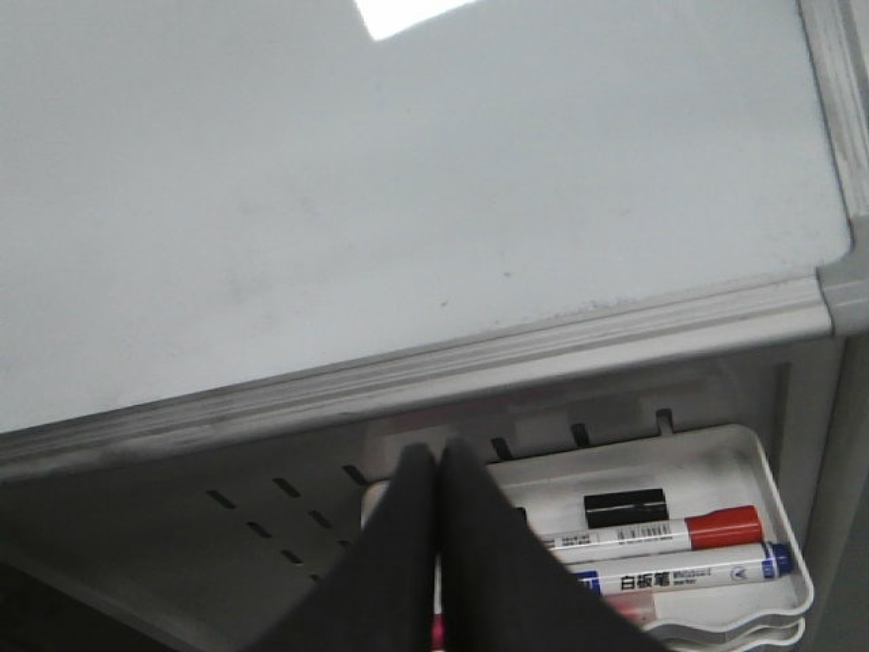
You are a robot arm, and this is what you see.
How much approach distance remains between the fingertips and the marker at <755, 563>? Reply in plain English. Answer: For the fingertips to be even with the marker at <755, 563>, the arm must advance 13.4 centimetres.
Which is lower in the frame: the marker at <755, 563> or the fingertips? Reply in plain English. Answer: In the frame, the marker at <755, 563> appears lower than the fingertips.
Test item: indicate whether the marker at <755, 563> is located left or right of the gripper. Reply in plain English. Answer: Horizontally, the marker at <755, 563> is offset from the gripper to the right.
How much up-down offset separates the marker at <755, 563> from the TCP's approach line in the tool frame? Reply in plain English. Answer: Seen from the wrist camera, the marker at <755, 563> sits off the gripper axis vertically, at 13.4 centimetres down.
